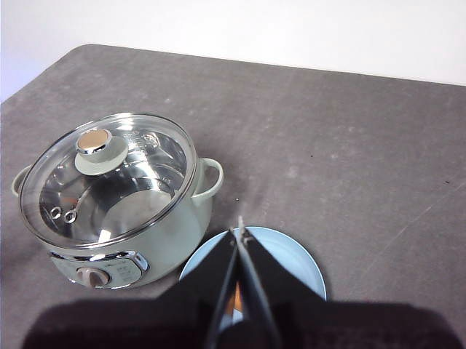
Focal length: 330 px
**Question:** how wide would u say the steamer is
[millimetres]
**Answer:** 229 millimetres

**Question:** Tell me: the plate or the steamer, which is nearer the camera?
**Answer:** the steamer

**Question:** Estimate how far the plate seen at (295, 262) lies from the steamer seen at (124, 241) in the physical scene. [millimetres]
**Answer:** 238 millimetres

